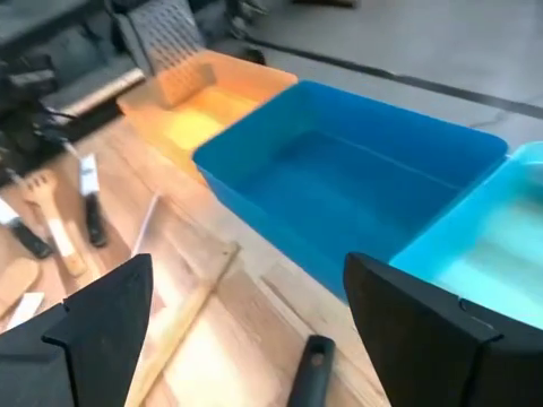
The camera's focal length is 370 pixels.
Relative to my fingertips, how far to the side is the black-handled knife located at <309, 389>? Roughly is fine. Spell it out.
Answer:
five centimetres to the right
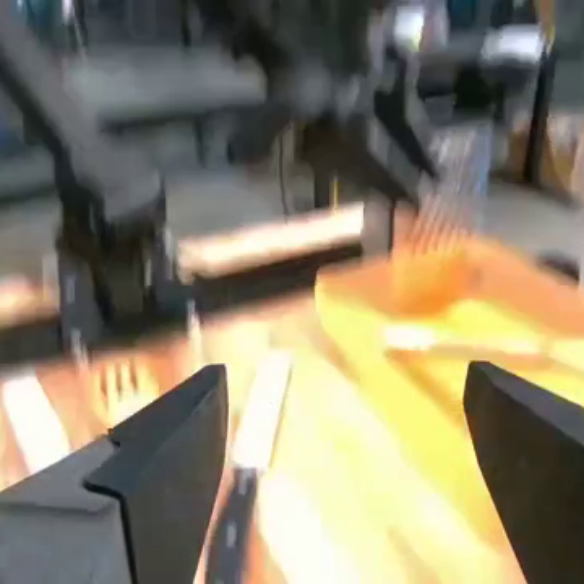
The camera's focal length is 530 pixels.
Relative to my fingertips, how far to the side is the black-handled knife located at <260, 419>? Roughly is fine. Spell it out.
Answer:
five centimetres to the left
